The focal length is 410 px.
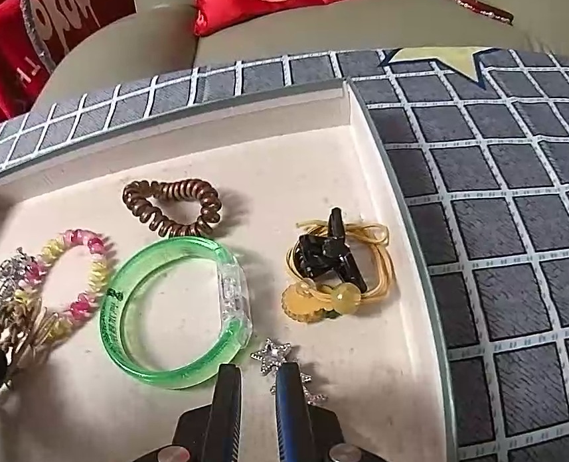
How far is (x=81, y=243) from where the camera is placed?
0.227m

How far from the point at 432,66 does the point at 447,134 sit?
89 mm

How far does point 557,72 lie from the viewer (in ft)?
0.897

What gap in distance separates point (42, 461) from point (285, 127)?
0.238 metres

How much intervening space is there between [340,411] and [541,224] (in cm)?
14.7

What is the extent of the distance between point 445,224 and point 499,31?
447mm

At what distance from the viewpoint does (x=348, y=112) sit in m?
0.248

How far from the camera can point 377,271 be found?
189 millimetres

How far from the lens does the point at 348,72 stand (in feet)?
0.993

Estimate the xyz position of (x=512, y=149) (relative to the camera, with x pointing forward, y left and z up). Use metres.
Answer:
(0.228, -0.145, 0.055)

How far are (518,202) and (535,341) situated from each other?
8.3cm

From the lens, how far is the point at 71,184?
10.62 inches

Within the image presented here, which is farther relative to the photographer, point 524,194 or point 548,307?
point 524,194

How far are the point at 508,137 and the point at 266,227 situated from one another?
0.556 feet

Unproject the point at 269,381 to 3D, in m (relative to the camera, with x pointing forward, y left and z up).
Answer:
(0.165, 0.006, -0.063)

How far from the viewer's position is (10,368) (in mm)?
178

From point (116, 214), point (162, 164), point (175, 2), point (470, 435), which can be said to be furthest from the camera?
point (175, 2)

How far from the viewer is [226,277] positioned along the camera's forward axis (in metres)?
0.185

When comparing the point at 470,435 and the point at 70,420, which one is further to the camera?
the point at 70,420

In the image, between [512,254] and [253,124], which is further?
[253,124]

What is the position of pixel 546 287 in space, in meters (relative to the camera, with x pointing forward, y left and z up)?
(0.171, -0.131, -0.024)

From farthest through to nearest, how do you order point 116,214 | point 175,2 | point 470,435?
point 175,2 > point 116,214 > point 470,435

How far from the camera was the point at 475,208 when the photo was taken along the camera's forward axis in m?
0.205
